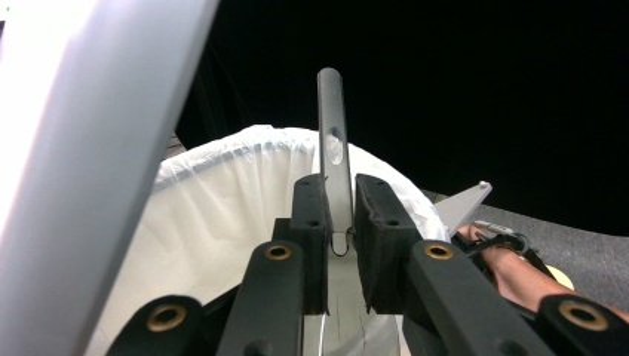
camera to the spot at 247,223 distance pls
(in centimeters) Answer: I'd estimate 29.1 centimeters.
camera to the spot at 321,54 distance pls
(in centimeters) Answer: I'd estimate 113.0 centimeters.
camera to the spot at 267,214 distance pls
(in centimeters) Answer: I'd estimate 28.9 centimeters.
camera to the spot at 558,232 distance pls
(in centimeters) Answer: I'd estimate 126.1 centimeters.
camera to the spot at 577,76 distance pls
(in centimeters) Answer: I'd estimate 85.9 centimeters.
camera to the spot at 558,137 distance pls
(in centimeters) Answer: I'd estimate 97.5 centimeters.
